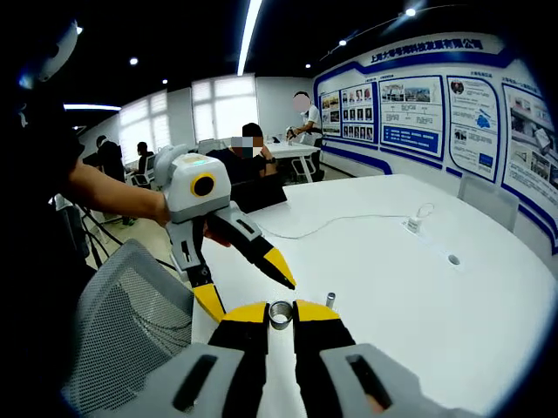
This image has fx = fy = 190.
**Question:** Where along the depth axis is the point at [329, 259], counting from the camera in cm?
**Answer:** 38.8

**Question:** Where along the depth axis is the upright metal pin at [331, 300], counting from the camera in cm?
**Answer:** 23.2

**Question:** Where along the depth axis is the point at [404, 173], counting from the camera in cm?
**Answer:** 216.2

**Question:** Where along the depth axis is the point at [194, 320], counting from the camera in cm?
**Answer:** 25.4

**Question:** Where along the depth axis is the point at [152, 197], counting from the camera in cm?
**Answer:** 21.9

